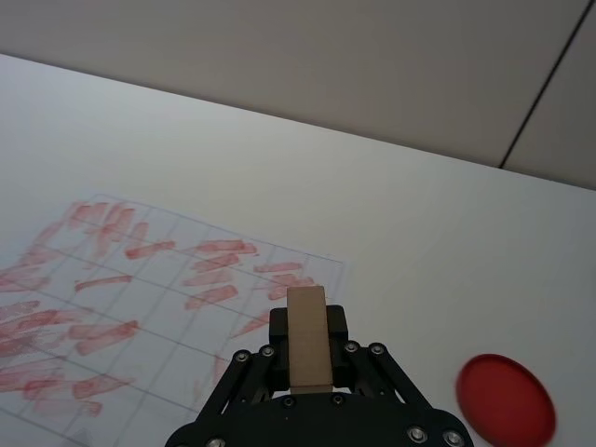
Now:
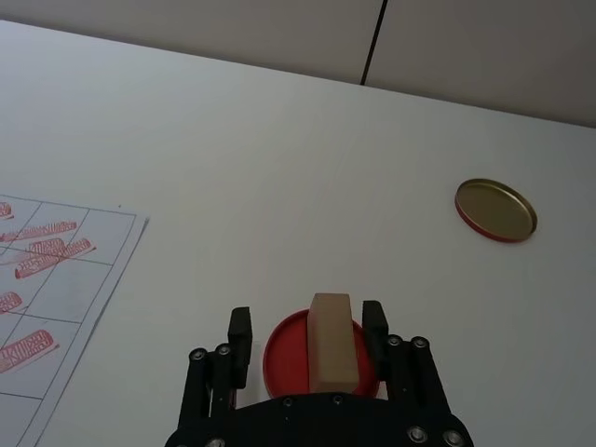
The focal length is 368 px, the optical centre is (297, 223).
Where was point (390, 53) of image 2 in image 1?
[533, 145]
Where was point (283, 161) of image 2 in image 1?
[447, 230]
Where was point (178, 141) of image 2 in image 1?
[363, 207]
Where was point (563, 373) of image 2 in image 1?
out of view
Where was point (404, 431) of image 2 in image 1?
on the gripper
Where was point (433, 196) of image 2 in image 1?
[579, 271]
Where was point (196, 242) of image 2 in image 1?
[390, 288]
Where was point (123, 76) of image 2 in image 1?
[314, 152]
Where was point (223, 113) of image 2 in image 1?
[394, 186]
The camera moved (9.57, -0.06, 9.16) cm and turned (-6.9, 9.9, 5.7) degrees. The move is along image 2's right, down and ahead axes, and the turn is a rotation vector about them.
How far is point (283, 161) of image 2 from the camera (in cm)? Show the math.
Match in image 1: (447, 230)
Lens distortion: small
Corrected for the turn = (447, 230) rotated by (6.9, -9.9, -5.7) degrees = (376, 175)
Parallax in x = 376 − 283 = 93 px
Pixels from centre = 376 − 297 = 79 px
Depth = (focal length × move right − pixels from centre × move ahead) / parallax = (368 × 9.57 − 79 × 9.16) / 93 = (3521.76 − 723.64) / 93 = 2798.12 / 93 = 30.1 cm
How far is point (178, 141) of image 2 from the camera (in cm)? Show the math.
Match in image 1: (363, 207)
Lens distortion: small
Corrected for the turn = (363, 207) rotated by (6.9, -9.9, -5.7) degrees = (295, 159)
Parallax in x = 295 − 178 = 117 px
Pixels from centre = 295 − 297 = -2 px
Depth = (focal length × move right − pixels from centre × move ahead) / parallax = (368 × 9.57 − (-2) × 9.16) / 117 = (3521.76 − (-18.32)) / 117 = 3540.08 / 117 = 30.3 cm
